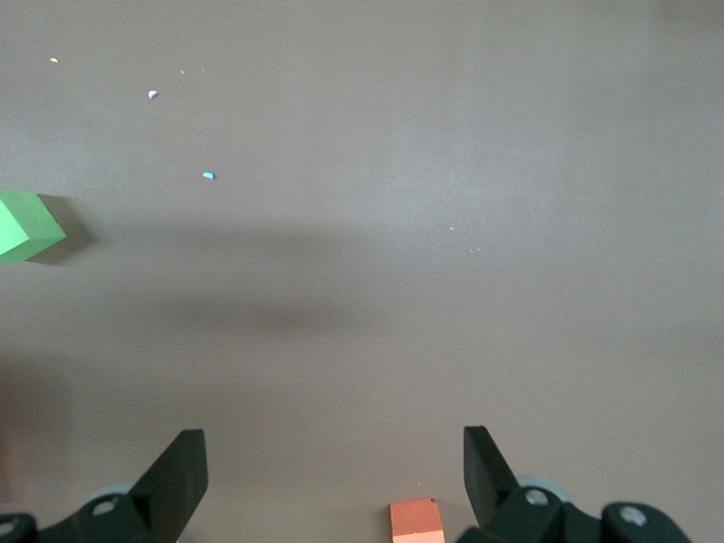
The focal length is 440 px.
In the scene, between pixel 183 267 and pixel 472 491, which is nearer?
pixel 472 491

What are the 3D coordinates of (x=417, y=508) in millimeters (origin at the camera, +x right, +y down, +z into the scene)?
(67, 295, 546)

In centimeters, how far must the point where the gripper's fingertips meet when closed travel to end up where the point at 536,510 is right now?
8.2

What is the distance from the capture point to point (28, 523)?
9.7 centimetres

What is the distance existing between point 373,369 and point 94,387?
34.6 centimetres

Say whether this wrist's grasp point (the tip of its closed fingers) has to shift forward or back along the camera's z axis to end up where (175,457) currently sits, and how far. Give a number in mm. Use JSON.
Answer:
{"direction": "back", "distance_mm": 36}

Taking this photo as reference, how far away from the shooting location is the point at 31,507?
1.828ft

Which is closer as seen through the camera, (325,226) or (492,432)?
(325,226)

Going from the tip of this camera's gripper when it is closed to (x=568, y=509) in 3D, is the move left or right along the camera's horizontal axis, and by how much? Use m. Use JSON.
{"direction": "right", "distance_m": 0.059}

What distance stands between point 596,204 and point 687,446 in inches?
13.29

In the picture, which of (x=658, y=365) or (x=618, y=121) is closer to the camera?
(x=618, y=121)

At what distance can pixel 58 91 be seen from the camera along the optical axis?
48.9cm

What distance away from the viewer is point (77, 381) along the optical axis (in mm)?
535

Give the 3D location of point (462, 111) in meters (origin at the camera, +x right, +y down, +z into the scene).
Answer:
(0.111, -0.185, 0.498)

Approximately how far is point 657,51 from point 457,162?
10.14 inches

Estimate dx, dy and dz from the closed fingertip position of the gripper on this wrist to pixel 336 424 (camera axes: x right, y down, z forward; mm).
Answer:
(-24, 130, 383)

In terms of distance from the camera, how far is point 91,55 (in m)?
0.48

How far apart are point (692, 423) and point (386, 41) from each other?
0.60 m

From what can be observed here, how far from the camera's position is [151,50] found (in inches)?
19.08

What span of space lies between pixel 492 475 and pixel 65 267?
1.842ft

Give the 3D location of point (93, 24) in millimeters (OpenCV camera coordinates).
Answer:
(-301, -276, 480)

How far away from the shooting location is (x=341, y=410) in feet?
1.79

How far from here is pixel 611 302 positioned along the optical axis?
53.0 centimetres

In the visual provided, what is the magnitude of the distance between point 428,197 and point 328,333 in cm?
20.0

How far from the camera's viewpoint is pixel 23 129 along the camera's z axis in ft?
1.62
